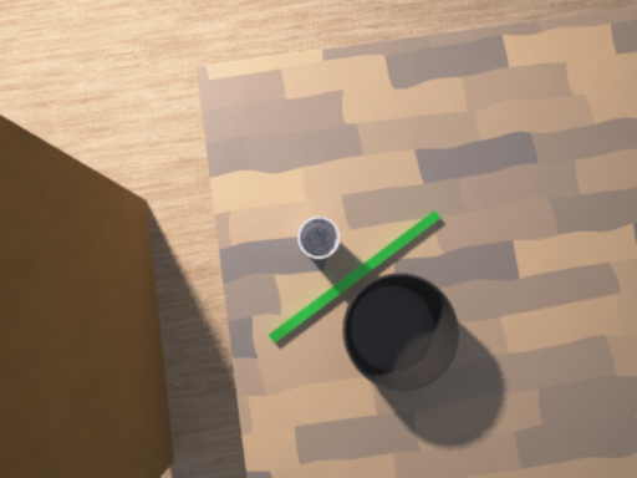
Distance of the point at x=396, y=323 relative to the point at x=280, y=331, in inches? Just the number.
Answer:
6
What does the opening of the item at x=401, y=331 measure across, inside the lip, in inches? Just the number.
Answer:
5
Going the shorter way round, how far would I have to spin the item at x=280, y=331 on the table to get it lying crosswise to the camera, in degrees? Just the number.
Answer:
37
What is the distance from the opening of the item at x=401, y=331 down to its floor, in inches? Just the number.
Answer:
2
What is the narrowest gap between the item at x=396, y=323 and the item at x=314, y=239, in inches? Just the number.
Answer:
2
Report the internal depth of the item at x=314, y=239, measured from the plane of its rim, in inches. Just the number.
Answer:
2
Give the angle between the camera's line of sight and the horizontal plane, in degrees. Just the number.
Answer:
83
